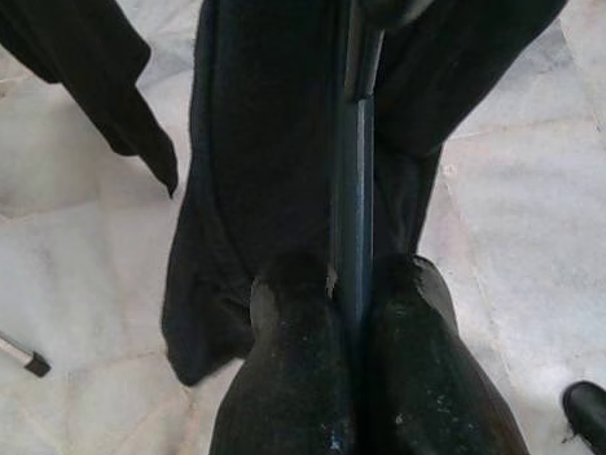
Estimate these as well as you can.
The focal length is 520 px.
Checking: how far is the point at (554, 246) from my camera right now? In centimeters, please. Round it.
79 centimeters.
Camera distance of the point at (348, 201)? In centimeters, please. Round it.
8 centimeters.
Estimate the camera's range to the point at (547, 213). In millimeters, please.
814 millimeters.
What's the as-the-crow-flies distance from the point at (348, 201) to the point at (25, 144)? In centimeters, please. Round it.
101 centimeters.
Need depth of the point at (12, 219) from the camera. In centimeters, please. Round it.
89 centimeters.
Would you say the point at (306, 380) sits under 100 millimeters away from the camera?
Yes.
